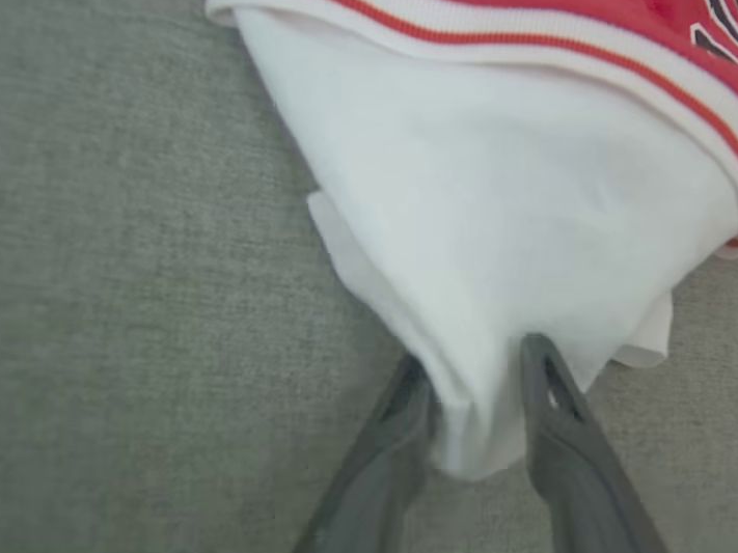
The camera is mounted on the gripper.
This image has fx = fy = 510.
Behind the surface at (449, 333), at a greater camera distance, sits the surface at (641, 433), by 2 cm.
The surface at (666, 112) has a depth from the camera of 9 cm.
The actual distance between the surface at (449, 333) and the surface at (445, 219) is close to 2 cm.
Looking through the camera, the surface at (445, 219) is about 10 cm away.
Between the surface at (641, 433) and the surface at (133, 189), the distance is 12 cm.
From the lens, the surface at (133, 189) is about 9 cm away.
